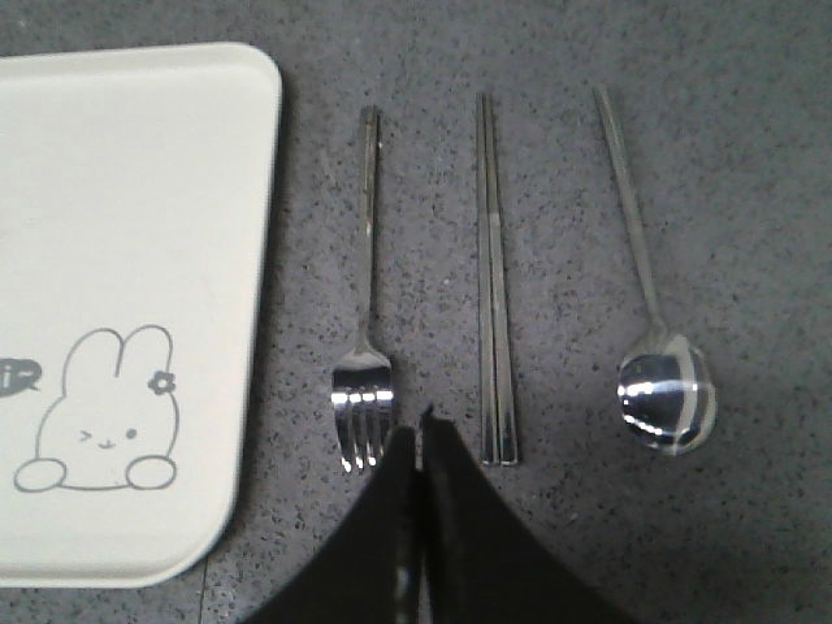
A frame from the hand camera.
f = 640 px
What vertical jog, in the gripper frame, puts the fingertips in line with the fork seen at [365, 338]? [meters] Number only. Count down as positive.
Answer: 0.04
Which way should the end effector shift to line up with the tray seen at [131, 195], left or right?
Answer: left
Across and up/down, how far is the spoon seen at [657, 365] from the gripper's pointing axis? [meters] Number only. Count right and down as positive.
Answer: 0.09, 0.05
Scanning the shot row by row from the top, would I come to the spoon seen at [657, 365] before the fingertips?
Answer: yes
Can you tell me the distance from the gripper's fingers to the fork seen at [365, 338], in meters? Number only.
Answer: 0.16
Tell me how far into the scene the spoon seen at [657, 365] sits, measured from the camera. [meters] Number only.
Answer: 0.26
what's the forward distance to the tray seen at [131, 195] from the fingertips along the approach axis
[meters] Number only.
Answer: 0.22
